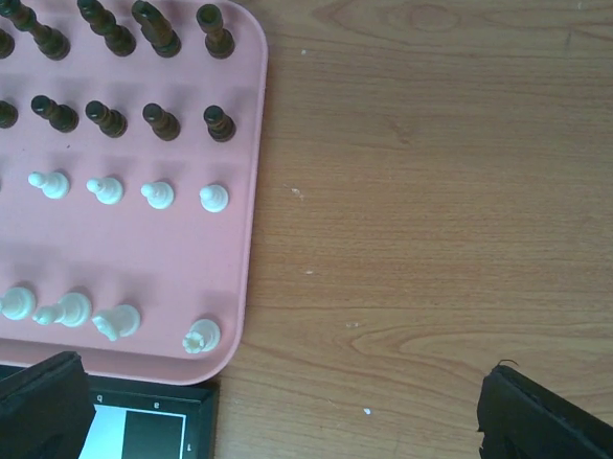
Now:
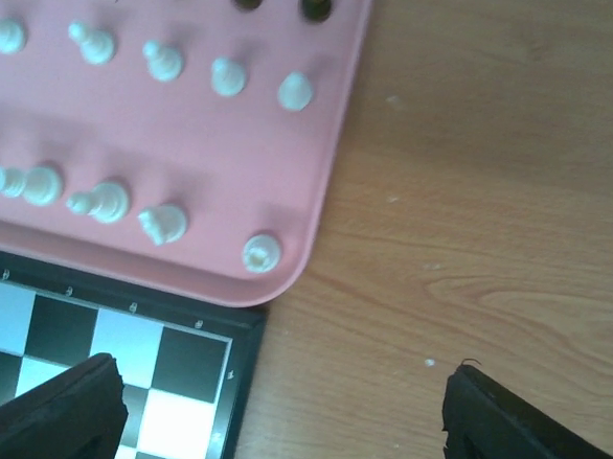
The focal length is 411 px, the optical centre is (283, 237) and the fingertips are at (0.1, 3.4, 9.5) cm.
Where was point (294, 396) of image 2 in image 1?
out of view
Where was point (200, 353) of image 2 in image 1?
[161, 431]
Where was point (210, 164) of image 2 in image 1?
[154, 265]
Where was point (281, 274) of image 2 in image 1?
[223, 350]
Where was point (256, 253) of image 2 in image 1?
[193, 336]
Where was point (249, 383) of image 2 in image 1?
[211, 453]
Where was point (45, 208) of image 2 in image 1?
[20, 322]
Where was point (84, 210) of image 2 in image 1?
[49, 320]
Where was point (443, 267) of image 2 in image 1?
[362, 324]
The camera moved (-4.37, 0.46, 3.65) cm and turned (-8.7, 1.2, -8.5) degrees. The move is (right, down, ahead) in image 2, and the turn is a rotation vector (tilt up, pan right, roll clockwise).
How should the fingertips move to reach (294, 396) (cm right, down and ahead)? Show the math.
In image 1: out of view, so can't triangulate
Depth by eye ≈ 20.7 cm
Right of the camera = (x − centre x) × depth ÷ focal length = (294 − 283) × 20.7 ÷ 411 = 0.6 cm
Down from the camera = (y − centre y) × depth ÷ focal length = (396 − 237) × 20.7 ÷ 411 = 8.0 cm
From the fingertips = (right, down, depth) − fingertips = (0.6, 8.0, 20.7) − (0.1, 3.4, 9.5) = (0.5, 4.6, 11.2) cm
Between the fingers? no
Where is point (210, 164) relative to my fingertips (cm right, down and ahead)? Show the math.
In image 1: (154, 265)
Lens distortion: small
Corrected for the turn = (154, 265) rotated by (8.7, -1.2, 8.5) degrees = (146, 182)
Shift in x = 146 − 210 = -64 px
Pixels from centre = 146 − 283 = -137 px
Depth = (focal length × move right − pixels from centre × move ahead) ÷ shift = (411 × (-4.37) − (-137) × 3.65) ÷ (-64) = (-1796.07 − (-500.05)) ÷ (-64) = -1296.02 ÷ (-64) = 20.3 cm
Right of the camera = (x − centre x) × depth ÷ focal length = (210 − 283) × 20.3 ÷ 411 = -3.6 cm
Down from the camera = (y − centre y) × depth ÷ focal length = (164 − 237) × 20.3 ÷ 411 = -3.6 cm
From the fingertips = (right, down, depth) − fingertips = (-3.6, -3.6, 20.3) − (0.1, 3.4, 9.5) = (-3.7, -7.0, 10.8) cm
Between the fingers? no
